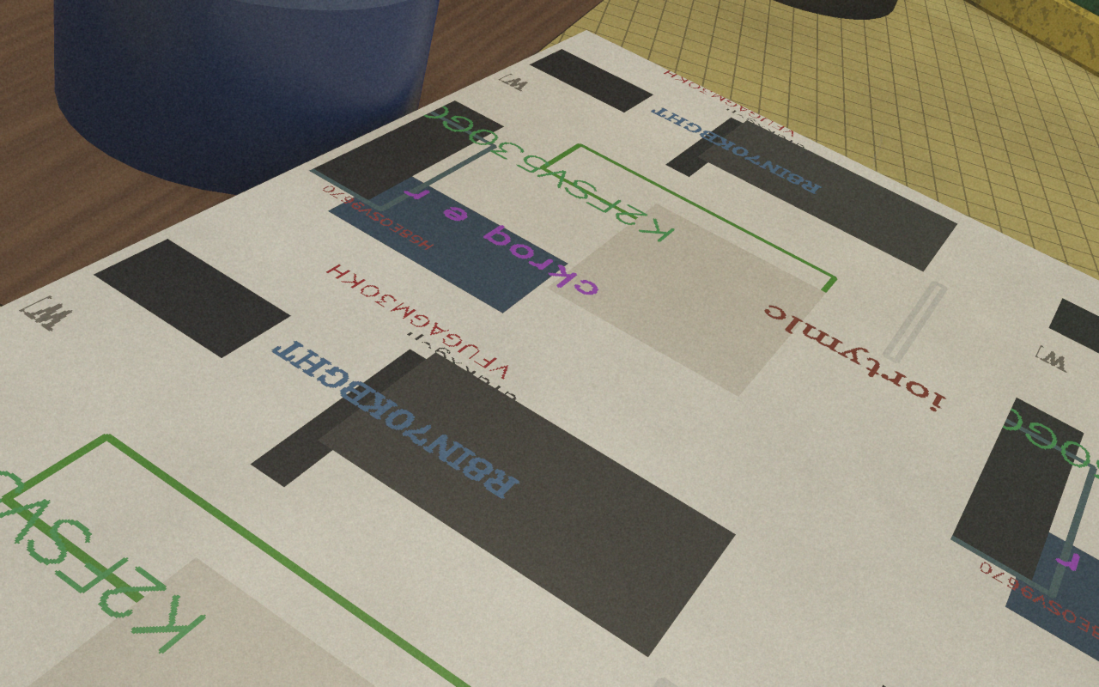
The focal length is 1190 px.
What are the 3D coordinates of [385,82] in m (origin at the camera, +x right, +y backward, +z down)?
(-0.032, -0.235, -0.051)

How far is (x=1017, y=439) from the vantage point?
0.673 ft

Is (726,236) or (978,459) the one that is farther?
(726,236)

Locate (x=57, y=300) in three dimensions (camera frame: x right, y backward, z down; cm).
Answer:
(-7.2, -17.3, -0.6)

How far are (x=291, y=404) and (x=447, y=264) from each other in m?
0.05

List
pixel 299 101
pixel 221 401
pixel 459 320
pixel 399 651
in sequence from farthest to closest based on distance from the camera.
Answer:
1. pixel 299 101
2. pixel 459 320
3. pixel 221 401
4. pixel 399 651

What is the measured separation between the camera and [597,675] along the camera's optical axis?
14.5cm

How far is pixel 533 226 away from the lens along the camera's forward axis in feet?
0.72

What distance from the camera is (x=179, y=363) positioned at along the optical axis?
16.9cm

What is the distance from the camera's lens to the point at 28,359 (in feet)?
0.53

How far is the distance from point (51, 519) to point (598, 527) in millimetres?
70

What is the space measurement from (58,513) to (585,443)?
0.07 m

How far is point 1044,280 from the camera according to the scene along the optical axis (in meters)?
0.25

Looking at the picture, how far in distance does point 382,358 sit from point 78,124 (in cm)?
9.8

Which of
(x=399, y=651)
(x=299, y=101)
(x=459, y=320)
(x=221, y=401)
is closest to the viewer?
(x=399, y=651)

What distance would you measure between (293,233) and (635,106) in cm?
10.1

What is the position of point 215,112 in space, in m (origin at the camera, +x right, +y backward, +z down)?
(-0.062, -0.221, -0.043)

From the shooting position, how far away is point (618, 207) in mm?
233

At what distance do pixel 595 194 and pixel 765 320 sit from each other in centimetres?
4.4

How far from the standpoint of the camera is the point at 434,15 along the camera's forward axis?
0.24 meters

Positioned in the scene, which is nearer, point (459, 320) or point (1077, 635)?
point (1077, 635)

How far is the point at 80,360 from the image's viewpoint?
0.541 feet
